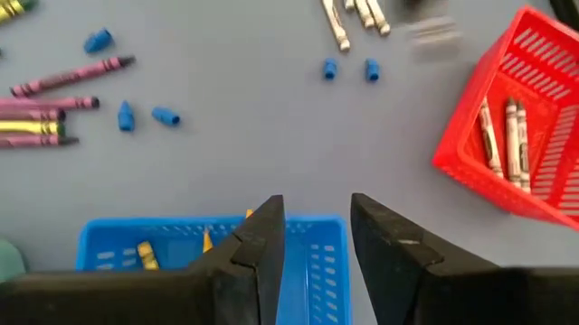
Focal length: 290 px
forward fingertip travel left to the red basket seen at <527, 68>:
18.5 centimeters
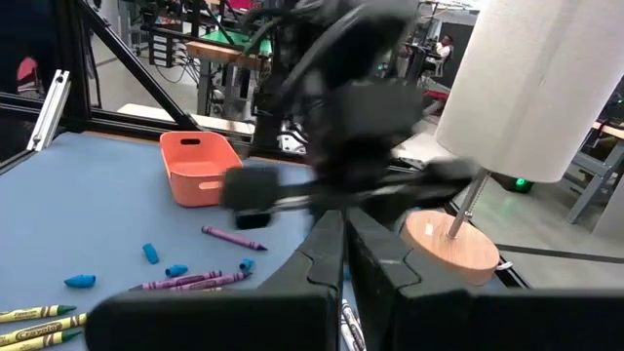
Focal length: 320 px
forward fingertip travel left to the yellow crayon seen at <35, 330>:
10.3 centimeters
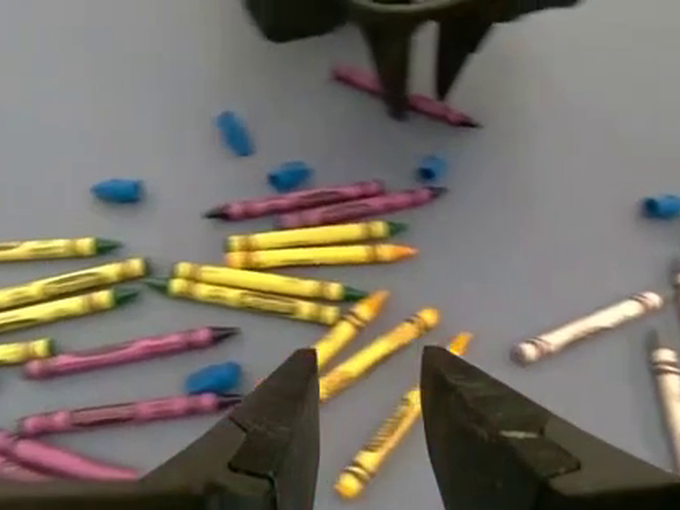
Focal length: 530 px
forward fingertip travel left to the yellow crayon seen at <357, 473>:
7.9 centimeters
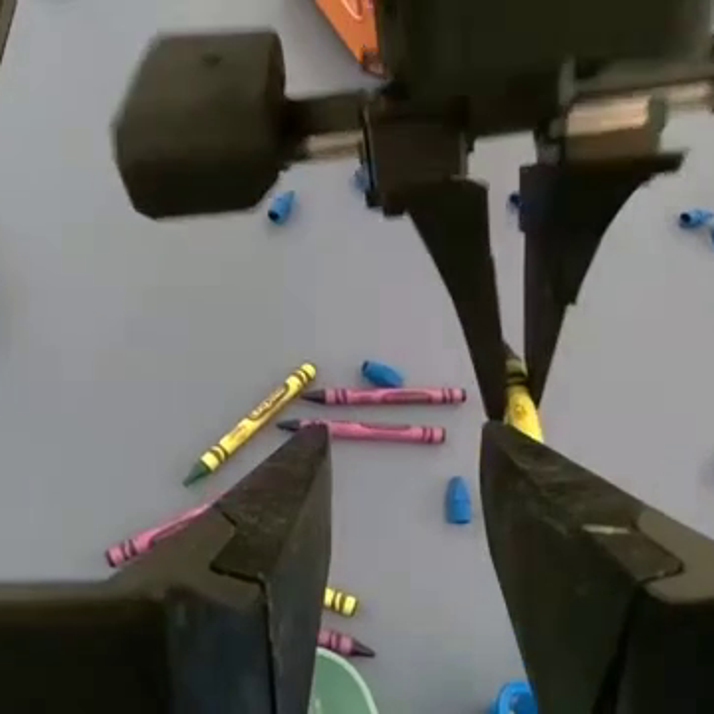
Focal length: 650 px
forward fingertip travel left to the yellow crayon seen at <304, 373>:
23.2 centimeters
